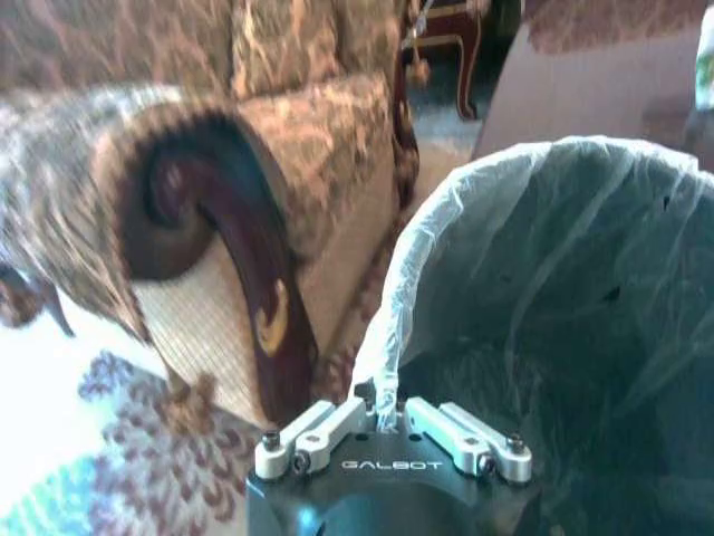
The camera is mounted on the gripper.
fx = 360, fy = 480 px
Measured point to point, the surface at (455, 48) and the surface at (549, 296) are 1.598 meters apart.
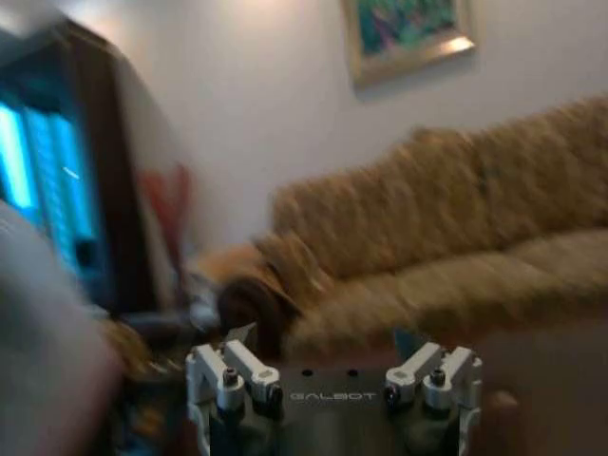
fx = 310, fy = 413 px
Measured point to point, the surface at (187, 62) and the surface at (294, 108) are 0.870 meters apart.
